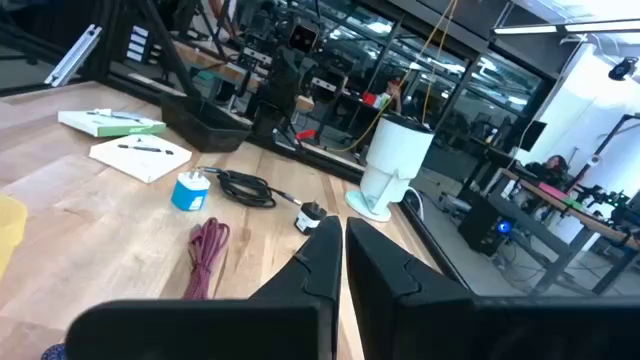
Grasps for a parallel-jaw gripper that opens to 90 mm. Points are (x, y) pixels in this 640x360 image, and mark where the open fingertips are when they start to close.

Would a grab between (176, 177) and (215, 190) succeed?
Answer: No

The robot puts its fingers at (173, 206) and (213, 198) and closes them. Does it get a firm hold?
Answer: Yes

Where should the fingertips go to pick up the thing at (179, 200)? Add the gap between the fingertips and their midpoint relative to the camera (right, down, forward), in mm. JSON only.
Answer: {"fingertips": [[167, 190], [209, 204]], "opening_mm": 54, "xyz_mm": [-166, 25, 415]}

